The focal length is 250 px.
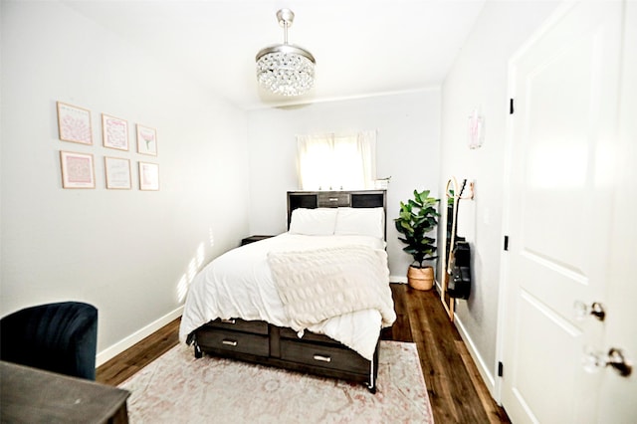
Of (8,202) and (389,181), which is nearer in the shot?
(8,202)

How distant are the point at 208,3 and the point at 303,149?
2.24 m

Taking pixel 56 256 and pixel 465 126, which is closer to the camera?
pixel 56 256

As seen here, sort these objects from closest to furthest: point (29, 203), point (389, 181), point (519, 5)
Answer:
point (519, 5)
point (29, 203)
point (389, 181)

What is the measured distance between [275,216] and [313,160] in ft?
3.75

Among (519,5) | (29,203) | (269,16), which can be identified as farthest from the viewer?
(269,16)

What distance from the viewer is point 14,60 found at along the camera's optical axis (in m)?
1.58

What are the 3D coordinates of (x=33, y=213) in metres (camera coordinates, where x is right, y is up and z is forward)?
(-1.91, -0.01, 1.66)

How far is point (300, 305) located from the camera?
1.71m

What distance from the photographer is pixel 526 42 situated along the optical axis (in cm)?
128

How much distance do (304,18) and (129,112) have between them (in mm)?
1772

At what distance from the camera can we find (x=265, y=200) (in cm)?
427

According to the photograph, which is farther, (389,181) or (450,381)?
(389,181)

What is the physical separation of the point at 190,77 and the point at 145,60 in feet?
1.92

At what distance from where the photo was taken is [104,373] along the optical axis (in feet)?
6.18

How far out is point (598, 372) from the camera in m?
0.84

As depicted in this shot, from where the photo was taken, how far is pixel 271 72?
1950 mm

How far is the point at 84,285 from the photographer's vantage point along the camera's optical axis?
193 centimetres

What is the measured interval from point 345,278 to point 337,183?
7.79 feet

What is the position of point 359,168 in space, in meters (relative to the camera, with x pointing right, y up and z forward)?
(0.63, 0.66, 3.79)

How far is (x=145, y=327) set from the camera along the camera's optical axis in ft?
7.96

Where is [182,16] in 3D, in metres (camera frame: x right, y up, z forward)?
(-1.09, 1.57, 2.00)

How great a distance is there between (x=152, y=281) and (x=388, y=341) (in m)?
2.38
